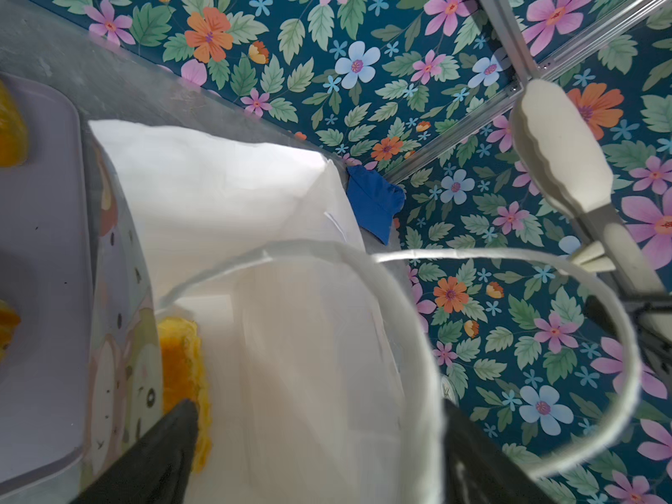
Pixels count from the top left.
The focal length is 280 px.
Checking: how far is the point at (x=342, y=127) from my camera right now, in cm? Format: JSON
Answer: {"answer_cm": 68.6}
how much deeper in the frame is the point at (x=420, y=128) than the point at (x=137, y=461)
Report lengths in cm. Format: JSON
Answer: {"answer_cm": 68.7}
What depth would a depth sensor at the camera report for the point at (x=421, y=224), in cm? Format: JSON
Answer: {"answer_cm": 83.6}
